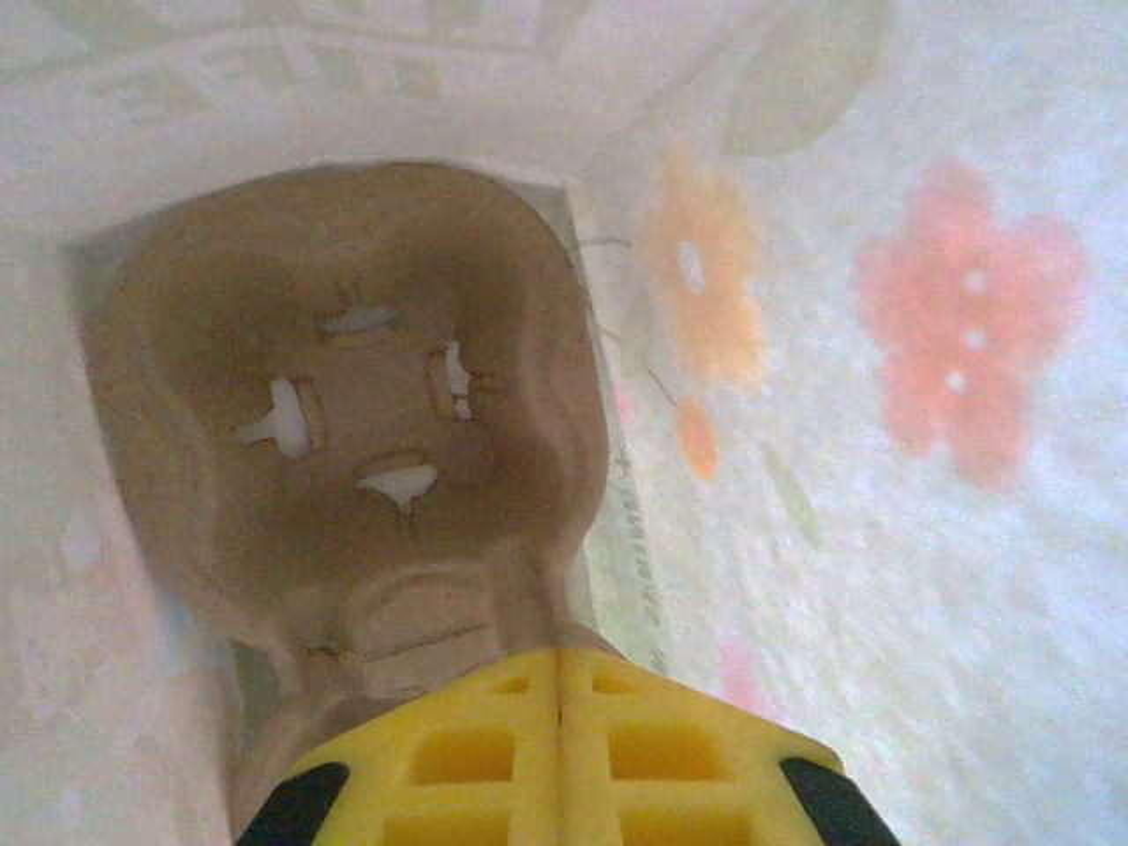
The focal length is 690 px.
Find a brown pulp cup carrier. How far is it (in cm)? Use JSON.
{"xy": [342, 365], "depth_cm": 16.5}
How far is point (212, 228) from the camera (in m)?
0.136
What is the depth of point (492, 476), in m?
0.169
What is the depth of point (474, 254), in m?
0.152
